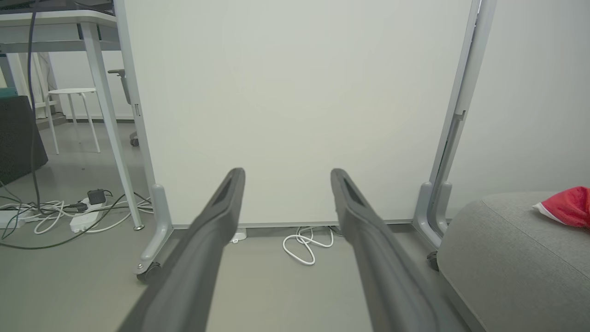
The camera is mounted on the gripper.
(1) What's the range from the camera to pixel [335, 146]?
a. 75.4 cm
b. 21.7 cm
c. 40.5 cm
d. 11.7 cm
Solution: a.
(2) What distance is pixel [456, 180] from the camera at?
a. 217.9 cm
b. 135.0 cm
c. 351.7 cm
d. 83.6 cm
Solution: d.
(3) the depth at pixel [468, 269]?
a. 180.2 cm
b. 27.0 cm
c. 50.8 cm
d. 95.7 cm
Solution: c.
(4) So how far away from us is pixel [244, 162] in this picture?
a. 75.0 cm
b. 157.4 cm
c. 330.5 cm
d. 694.0 cm
Solution: a.
(5) Less than 100 cm from the camera: is that where pixel [70, 69] is?
a. No
b. Yes
Solution: a.
(6) How far is pixel [445, 150] from me, looking through this camera?
a. 39.1 cm
b. 79.4 cm
Solution: b.
